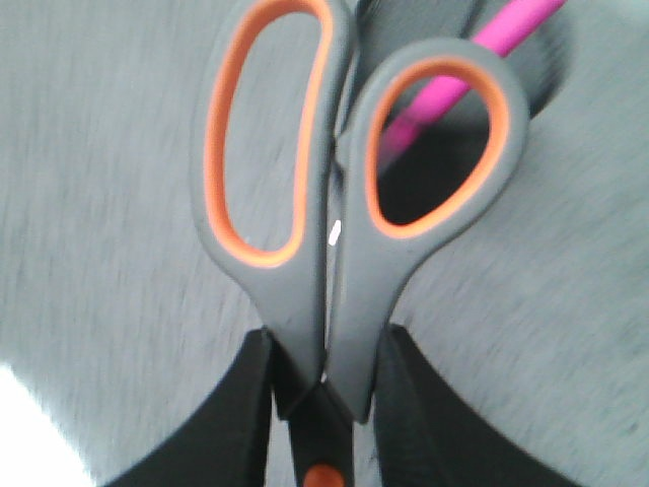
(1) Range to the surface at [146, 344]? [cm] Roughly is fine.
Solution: Close to 24 centimeters.
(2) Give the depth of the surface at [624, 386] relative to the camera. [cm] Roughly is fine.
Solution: 26 centimeters or so.
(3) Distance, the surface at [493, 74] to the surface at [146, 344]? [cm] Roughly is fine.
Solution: Around 20 centimeters, point to point.
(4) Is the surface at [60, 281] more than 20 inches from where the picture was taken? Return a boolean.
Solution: false
